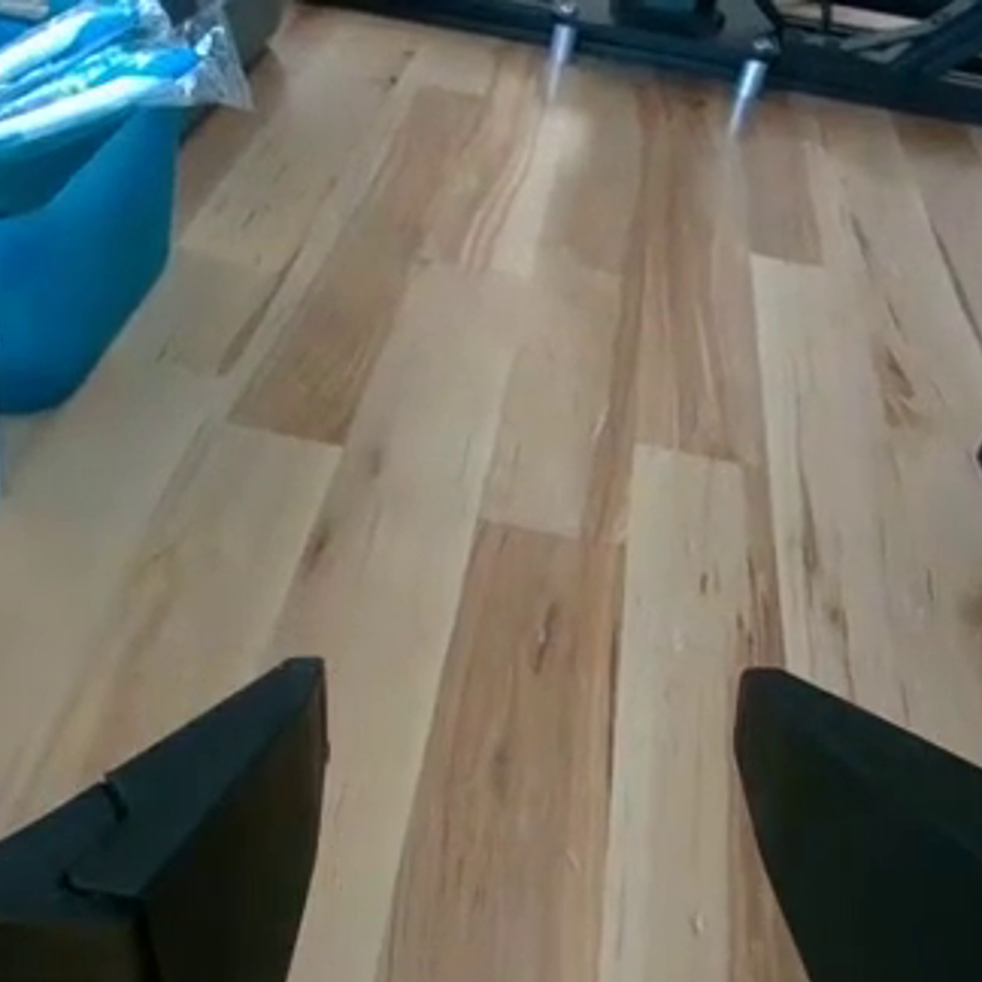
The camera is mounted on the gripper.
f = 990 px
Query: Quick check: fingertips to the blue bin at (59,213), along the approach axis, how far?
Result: 0.174 metres
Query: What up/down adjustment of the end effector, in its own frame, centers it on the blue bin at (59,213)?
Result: 0.052 metres up
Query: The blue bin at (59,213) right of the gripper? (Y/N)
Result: N
